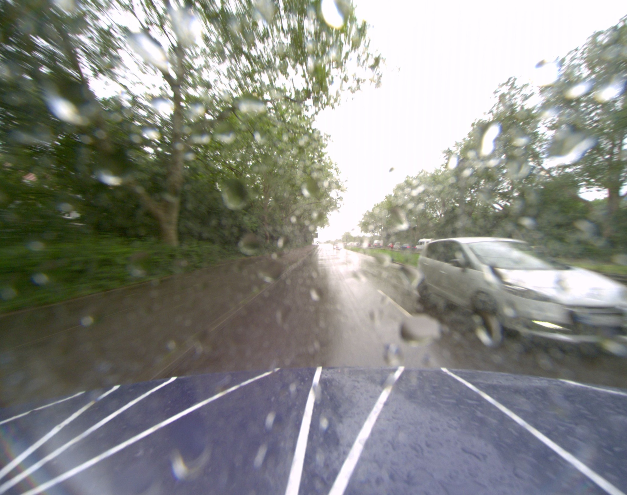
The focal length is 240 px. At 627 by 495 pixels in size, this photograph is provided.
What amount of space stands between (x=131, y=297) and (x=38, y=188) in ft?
81.1

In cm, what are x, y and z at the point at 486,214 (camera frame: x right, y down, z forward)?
(2695, -513, 3706)

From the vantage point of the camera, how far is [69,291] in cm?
614

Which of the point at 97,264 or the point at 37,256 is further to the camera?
the point at 97,264

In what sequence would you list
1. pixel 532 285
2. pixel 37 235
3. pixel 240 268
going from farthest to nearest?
pixel 240 268
pixel 37 235
pixel 532 285

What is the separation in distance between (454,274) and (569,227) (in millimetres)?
34358

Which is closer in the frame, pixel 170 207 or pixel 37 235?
pixel 37 235

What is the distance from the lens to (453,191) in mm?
33921

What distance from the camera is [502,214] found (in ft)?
122

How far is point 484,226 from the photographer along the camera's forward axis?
125 feet

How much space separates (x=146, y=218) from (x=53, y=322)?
28.2 feet

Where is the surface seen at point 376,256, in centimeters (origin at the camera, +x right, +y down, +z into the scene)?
(624, 93, 2370)

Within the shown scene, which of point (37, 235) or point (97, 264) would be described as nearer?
point (97, 264)

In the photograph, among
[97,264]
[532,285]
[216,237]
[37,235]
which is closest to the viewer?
[532,285]

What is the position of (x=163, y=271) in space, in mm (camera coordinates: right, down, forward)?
(-6209, 996, 10250)

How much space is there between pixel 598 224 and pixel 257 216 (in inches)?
1402

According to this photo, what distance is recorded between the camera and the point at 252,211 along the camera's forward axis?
24495 mm

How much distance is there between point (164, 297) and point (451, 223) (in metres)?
50.8

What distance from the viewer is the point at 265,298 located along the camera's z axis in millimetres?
7581

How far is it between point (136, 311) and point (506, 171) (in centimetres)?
3563

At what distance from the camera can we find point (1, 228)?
359 inches

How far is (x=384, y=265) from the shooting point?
16.3m

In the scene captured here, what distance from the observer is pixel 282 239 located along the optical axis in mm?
34843
